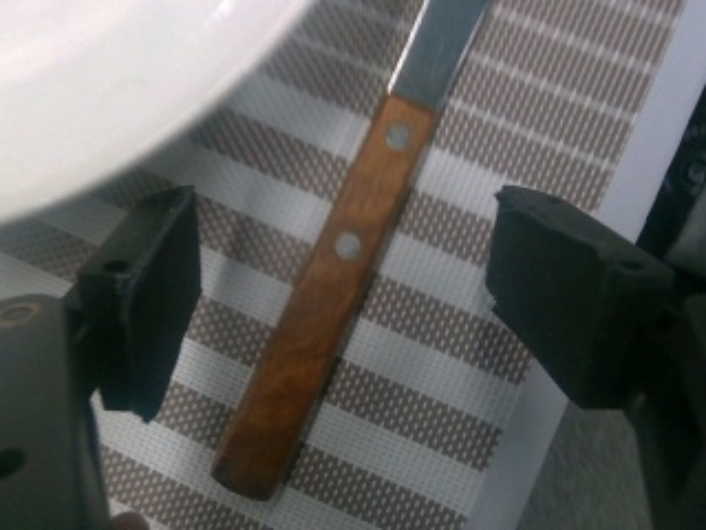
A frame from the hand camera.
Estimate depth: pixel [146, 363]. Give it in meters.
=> around 0.078 m
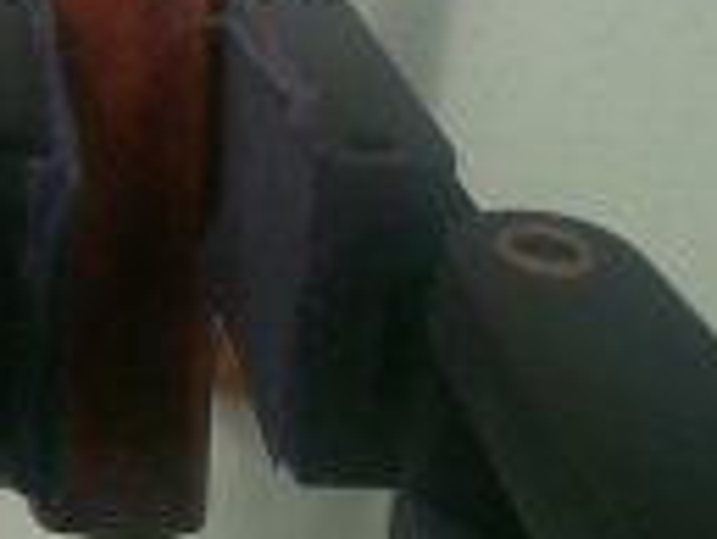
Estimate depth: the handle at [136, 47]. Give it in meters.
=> around 0.092 m
